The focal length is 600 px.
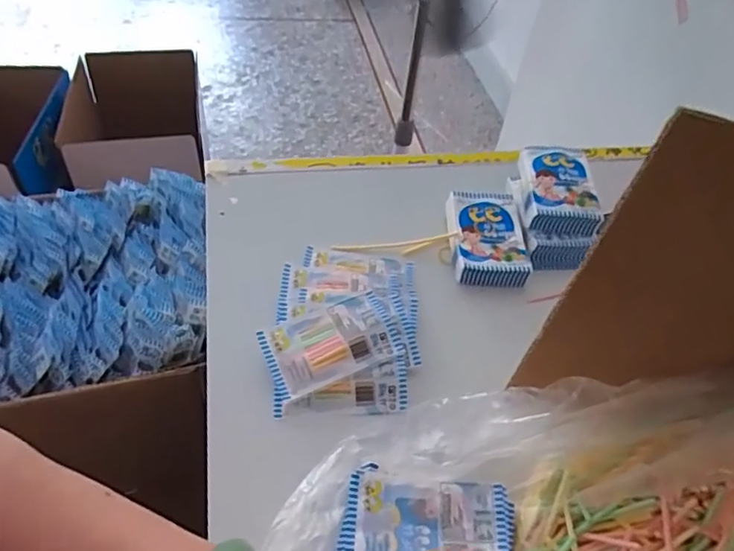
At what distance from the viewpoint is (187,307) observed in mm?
607

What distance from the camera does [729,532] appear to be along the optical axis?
0.372 m

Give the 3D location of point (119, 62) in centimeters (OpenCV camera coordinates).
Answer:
(-49.2, -42.2, 118.4)

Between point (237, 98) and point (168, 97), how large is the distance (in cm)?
84.5

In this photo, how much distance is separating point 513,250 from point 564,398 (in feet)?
0.700

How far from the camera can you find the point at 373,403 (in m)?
0.466

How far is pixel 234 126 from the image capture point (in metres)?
1.883

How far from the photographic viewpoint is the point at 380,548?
1.255ft

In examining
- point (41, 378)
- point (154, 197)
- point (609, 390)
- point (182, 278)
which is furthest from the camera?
point (154, 197)

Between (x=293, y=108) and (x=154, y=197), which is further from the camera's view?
(x=293, y=108)

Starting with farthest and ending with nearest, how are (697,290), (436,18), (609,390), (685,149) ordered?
(436,18) > (609,390) > (697,290) > (685,149)

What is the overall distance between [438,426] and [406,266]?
0.554ft

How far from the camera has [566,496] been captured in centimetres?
40.4

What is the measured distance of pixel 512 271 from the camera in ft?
1.846

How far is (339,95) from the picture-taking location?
2069mm

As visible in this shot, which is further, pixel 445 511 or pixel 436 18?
pixel 436 18

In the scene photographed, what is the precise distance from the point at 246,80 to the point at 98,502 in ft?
6.539

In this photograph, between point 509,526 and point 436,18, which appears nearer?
point 509,526

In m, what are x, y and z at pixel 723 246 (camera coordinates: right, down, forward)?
(0.183, -0.015, 0.307)

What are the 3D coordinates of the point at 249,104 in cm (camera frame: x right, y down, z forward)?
(-40.1, -58.0, 202.3)

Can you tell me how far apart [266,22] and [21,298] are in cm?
206.1

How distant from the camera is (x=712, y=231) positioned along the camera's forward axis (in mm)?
303

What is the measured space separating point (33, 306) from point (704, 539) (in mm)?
615
